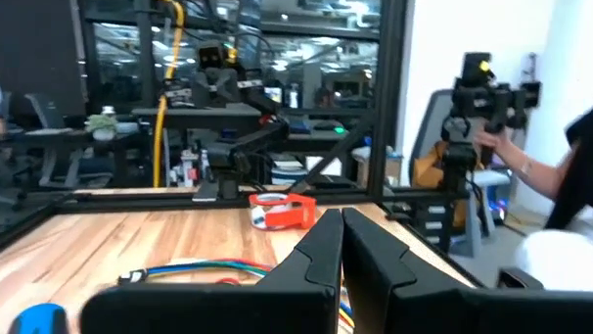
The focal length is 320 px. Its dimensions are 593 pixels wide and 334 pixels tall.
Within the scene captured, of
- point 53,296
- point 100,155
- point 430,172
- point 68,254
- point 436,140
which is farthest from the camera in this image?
point 100,155

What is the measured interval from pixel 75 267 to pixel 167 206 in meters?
0.26

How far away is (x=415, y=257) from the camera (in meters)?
0.07

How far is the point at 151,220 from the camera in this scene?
2.192 feet

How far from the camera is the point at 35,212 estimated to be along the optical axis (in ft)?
2.11

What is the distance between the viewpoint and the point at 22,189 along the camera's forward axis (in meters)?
3.02

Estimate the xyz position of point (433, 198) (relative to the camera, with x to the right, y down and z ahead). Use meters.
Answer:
(0.367, 0.083, 0.833)

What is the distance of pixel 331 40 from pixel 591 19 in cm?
245.7

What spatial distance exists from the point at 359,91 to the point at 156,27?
3168 mm

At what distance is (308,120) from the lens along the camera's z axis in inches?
53.50

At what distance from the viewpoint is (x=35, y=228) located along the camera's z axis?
2.023ft

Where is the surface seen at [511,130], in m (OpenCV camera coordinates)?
(0.545, -0.092, 0.784)

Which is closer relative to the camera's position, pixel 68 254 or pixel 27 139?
pixel 68 254

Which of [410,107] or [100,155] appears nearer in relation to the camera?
[100,155]

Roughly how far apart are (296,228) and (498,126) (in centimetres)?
55.4

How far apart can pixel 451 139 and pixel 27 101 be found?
338.9 cm

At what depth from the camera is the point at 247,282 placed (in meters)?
0.46

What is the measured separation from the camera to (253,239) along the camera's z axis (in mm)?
595

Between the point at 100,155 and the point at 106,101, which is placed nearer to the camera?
the point at 100,155

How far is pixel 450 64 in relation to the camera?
3088mm

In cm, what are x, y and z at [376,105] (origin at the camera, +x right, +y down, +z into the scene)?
(19.2, -14.8, 75.8)

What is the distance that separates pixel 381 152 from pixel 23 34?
3.49 metres

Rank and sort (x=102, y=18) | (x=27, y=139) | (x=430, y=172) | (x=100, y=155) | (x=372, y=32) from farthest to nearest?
(x=372, y=32), (x=102, y=18), (x=100, y=155), (x=27, y=139), (x=430, y=172)
